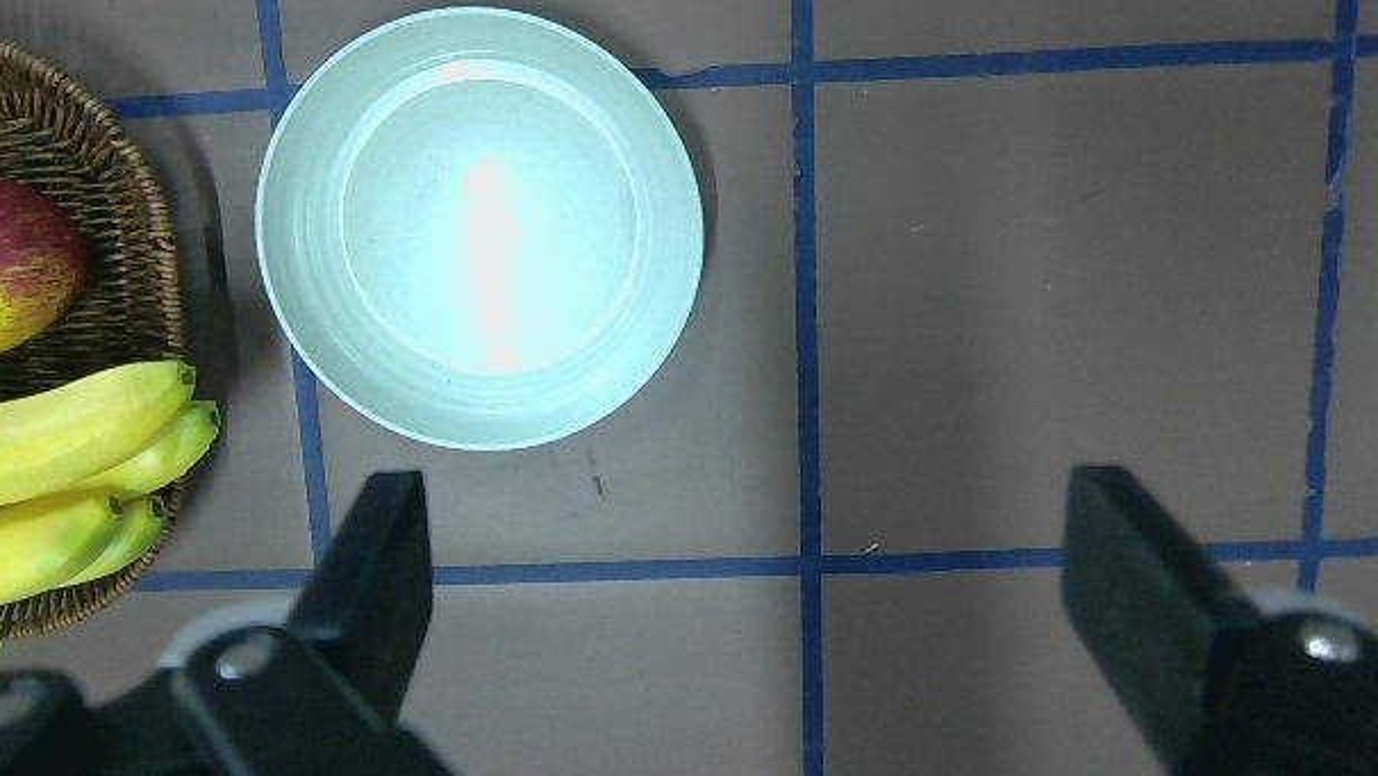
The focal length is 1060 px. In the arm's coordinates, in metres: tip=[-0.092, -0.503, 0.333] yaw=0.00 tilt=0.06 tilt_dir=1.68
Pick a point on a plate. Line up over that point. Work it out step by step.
Plate: pixel (480, 235)
Going straight down, the gripper lands at: (715, 211)
Offset right in the image ≈ -0.107 m
Offset up in the image ≈ -0.009 m
Image right, in the arm's axes = (cos(yaw), sin(yaw)) = (cos(0.00), sin(0.00)) = (1.000, 0.000)
Image up, in the arm's axes = (-sin(yaw), cos(yaw)) = (0.000, 1.000)
Move = offset right × image right + offset up × image up = -0.107 × (1.000, 0.000) + (-0.009) × (0.000, 1.000) = (-0.107, -0.009) m
New position = tip + move = (-0.092, -0.503) + (-0.107, -0.009) = (-0.199, -0.512) m
Distance to move = √((-0.107)² + (-0.009)²) = 0.107 m
Lined up to begin with (within 0.02 m)? 0.107 ≥ 0.02, so no
